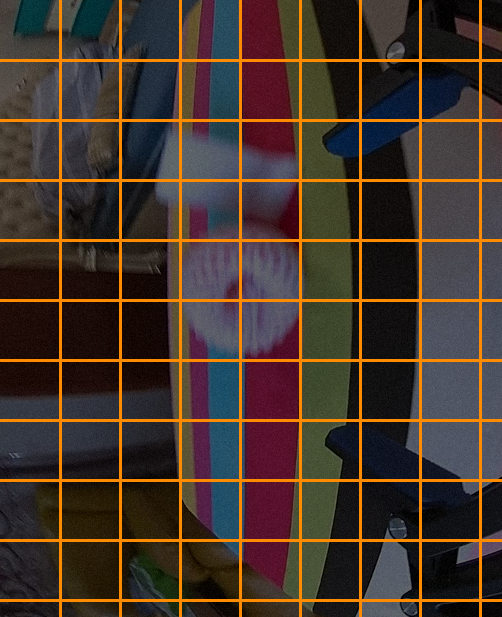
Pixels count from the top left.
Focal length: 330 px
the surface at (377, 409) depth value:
184 millimeters
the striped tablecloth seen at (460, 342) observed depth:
144 millimeters
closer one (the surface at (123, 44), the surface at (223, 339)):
the surface at (223, 339)
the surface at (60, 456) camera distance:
1276 millimeters
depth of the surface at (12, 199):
1534 millimeters
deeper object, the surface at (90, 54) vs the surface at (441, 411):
the surface at (90, 54)
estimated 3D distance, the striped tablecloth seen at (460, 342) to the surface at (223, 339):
139 millimeters
